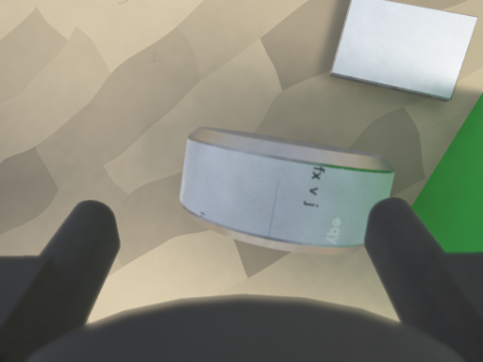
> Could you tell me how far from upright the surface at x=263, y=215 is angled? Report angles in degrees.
90
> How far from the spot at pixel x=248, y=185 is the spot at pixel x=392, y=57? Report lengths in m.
0.107
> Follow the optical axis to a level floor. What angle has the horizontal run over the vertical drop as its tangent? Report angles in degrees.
13
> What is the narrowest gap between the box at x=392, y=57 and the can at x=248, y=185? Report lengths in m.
0.033
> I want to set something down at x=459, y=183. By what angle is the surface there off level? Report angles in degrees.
90
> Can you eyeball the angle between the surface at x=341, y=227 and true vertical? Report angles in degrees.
58
